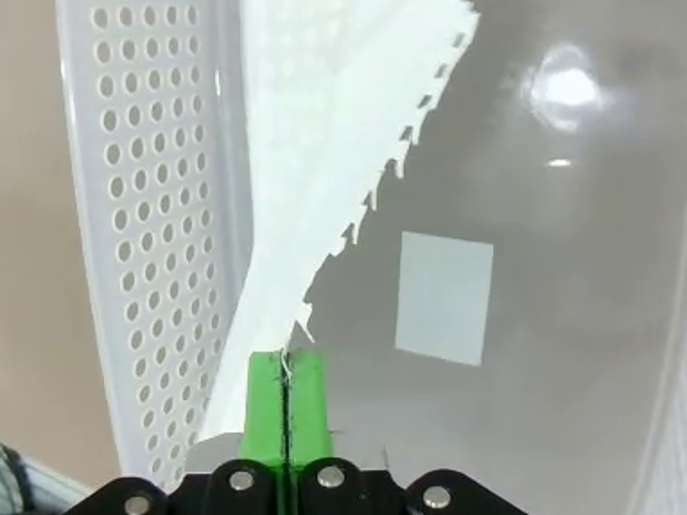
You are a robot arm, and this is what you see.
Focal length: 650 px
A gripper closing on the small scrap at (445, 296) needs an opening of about 3.5 cm.
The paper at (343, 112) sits 24.2 cm from the camera.
